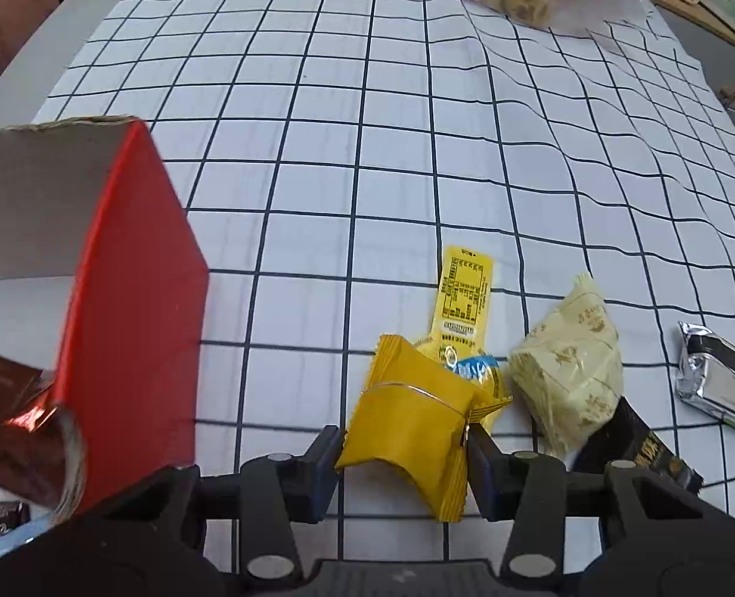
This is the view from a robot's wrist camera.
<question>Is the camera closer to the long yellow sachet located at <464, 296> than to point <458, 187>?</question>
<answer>Yes.</answer>
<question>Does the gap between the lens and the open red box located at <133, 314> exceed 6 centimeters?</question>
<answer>Yes.</answer>
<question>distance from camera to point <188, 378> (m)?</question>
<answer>0.183</answer>
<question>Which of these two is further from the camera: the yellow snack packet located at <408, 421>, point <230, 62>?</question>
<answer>point <230, 62></answer>
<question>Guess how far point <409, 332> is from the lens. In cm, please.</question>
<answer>21.6</answer>
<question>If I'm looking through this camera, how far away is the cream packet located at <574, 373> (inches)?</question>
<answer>6.6</answer>
